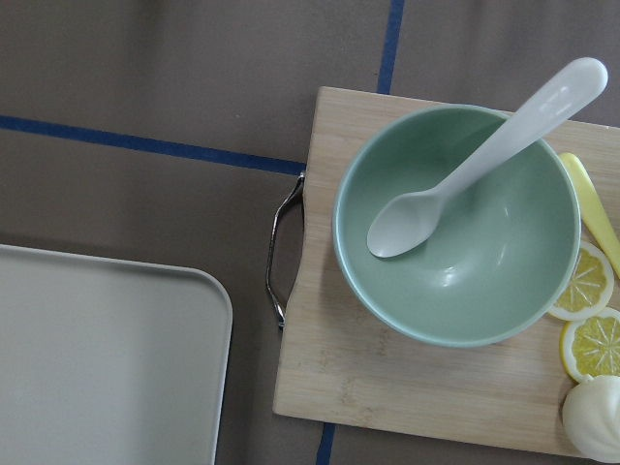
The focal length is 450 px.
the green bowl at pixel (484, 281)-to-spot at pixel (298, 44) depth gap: 52 mm.
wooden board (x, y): (387, 388)
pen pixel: Not in this picture.
